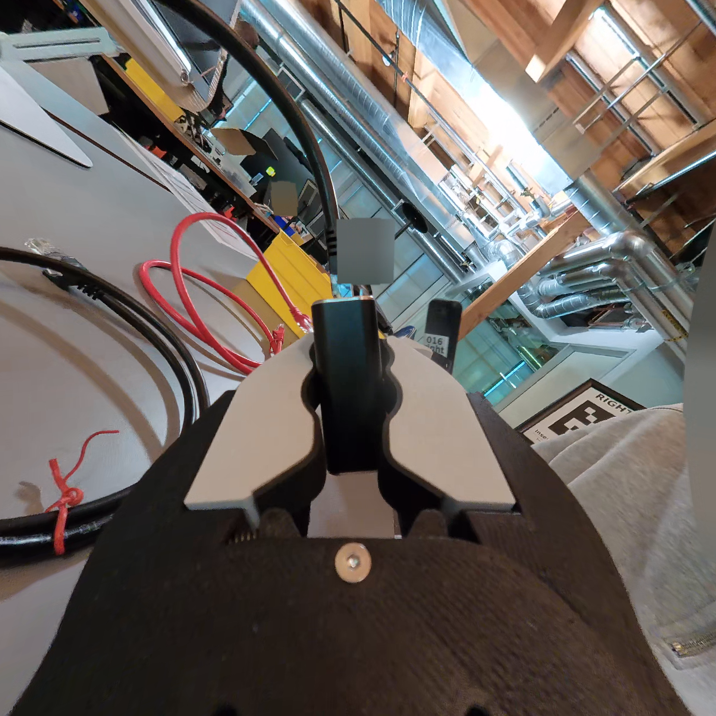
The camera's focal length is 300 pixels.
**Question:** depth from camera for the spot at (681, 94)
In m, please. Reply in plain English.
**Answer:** Its depth is about 2.06 metres.

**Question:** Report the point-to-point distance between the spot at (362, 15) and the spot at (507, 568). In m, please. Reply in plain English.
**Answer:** It's about 5.86 metres.

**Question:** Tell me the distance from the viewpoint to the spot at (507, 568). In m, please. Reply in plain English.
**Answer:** It's about 0.05 metres away.

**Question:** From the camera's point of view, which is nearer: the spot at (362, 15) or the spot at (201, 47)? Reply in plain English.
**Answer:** The closer one is the spot at (201, 47).

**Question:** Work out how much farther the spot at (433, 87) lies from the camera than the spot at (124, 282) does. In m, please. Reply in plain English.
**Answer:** The gap is 3.68 metres.

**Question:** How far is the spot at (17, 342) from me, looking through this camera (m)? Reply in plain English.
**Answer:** It's 0.13 metres away.

